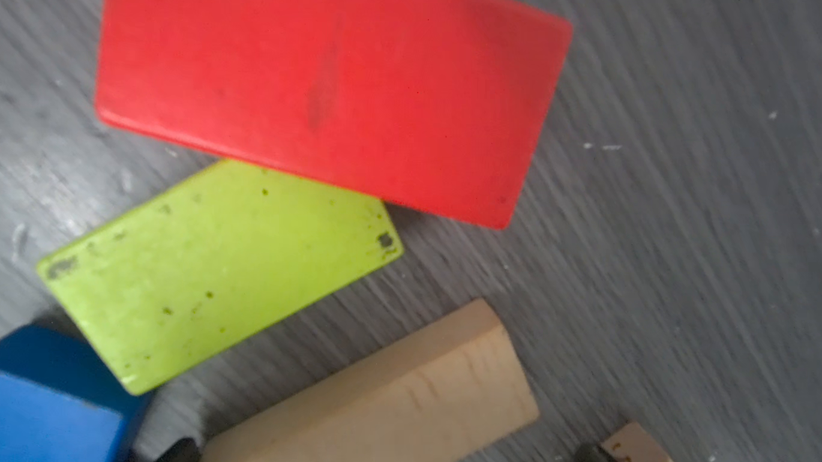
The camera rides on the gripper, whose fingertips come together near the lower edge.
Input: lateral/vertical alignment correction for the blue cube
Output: 66 mm left and 20 mm up
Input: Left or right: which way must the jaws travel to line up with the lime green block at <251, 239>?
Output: left
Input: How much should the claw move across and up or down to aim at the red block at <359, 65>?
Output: 4 mm left and 81 mm up
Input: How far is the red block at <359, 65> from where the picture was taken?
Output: 56 mm
